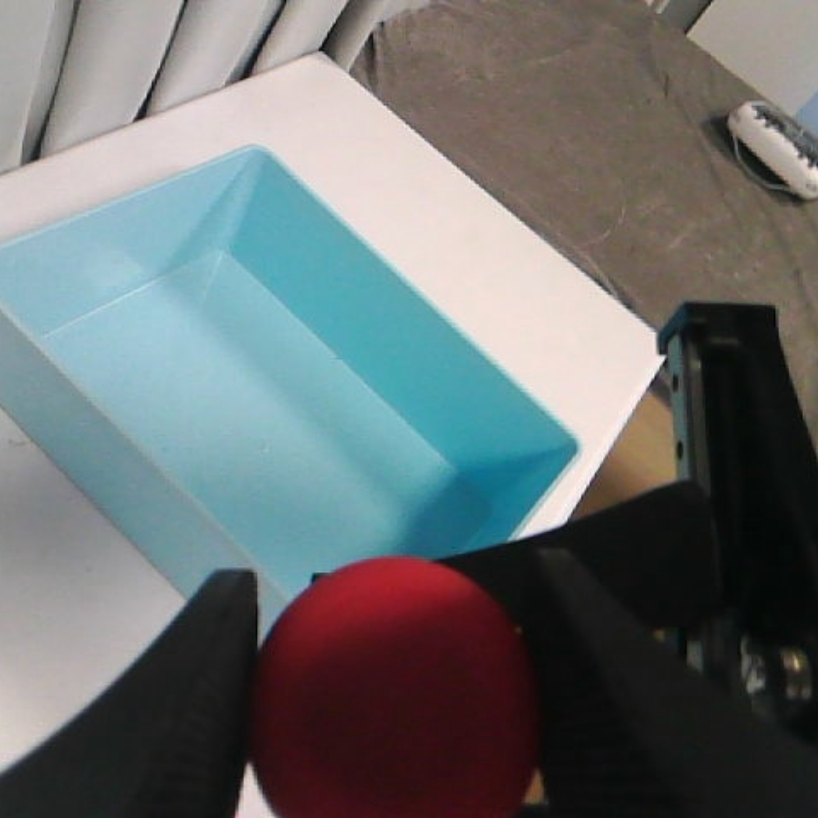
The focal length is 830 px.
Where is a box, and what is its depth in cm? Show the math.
Pixel: (258, 399)
Edge pixels: (119, 528), (375, 254)
Span in the image = √((375 - 119)² + (528 - 254)²) = 375 px
True span ≈ 25.5 cm
Depth = focal length · true span / span in the image = 830 · 25.5 / 375 = 56.4 cm
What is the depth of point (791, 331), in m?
1.080
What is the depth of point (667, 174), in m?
1.189
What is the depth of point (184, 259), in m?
0.653
